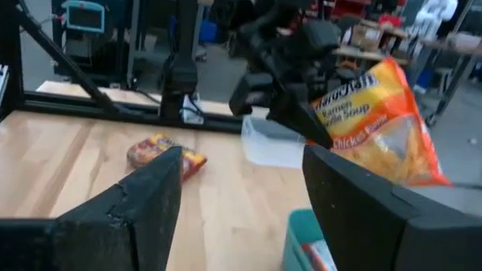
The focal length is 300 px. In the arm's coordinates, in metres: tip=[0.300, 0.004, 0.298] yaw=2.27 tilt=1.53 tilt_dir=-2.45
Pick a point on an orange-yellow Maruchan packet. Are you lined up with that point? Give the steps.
Orange-yellow Maruchan packet: at (367, 111)
Going straight down, the gripper lands: below the image
Error right in the image ≈ 0.144 m
Error up in the image ≈ 0.168 m
Image right, in the arm's axes = (cos(yaw), sin(yaw)) = (cos(2.27), sin(2.27)) = (-0.644, 0.765)
Image up, in the arm's axes = (-sin(yaw), cos(yaw)) = (-0.765, -0.644)
Move = error right × image right + error up × image up = 0.144 × (-0.644, 0.765) + 0.168 × (-0.765, -0.644) = (-0.221, 0.002) m
New position = tip + move = (0.300, 0.004) + (-0.221, 0.002) = (0.079, 0.006) m
Length of the move = √((-0.221)² + 0.002²) = 0.221 m
Lined up (within 0.02 m)? 0.221 ≥ 0.02, so no
